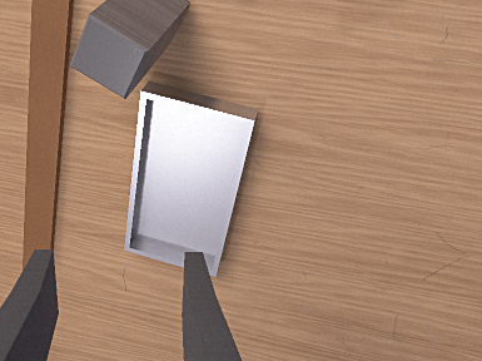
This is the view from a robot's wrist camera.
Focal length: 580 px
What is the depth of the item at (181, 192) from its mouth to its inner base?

0.8 cm.

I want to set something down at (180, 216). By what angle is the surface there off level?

0°.

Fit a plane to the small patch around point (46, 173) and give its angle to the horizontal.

0°.

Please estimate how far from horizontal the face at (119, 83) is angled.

0°.

